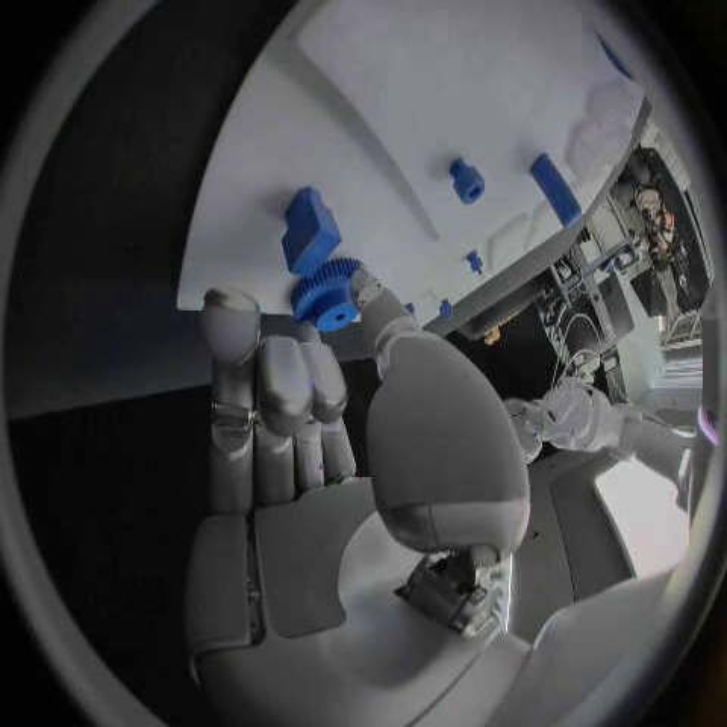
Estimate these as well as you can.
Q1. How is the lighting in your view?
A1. Rather dim, with dark edges

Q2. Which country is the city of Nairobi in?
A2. Kenya

Q3. Is the blue gear at column 330, row 296 farther from the camera than the chunky blue block at column 311, row 230, or is it the other way around?
A3. blue gear

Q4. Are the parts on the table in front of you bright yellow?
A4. No, the parts on the table are blue.

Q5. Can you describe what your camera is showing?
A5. My robotic hand is reaching toward several blue parts, including a toothed gear, on a pale tabletop, with a cluttered work area off to the right.

Q6. Guess how far pixel column 421, row 193 is from the lens. Use mm. Digits only.
A6. 84

